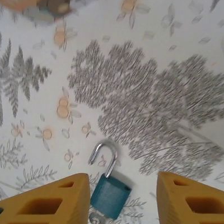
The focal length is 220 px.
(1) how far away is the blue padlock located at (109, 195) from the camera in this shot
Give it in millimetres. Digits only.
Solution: 162
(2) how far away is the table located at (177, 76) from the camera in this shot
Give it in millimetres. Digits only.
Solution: 151
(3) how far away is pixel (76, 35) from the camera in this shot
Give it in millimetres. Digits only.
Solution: 175
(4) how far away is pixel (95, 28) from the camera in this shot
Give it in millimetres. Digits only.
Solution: 170
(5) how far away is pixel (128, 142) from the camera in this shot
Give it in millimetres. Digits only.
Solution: 165
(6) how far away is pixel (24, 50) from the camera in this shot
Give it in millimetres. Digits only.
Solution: 193
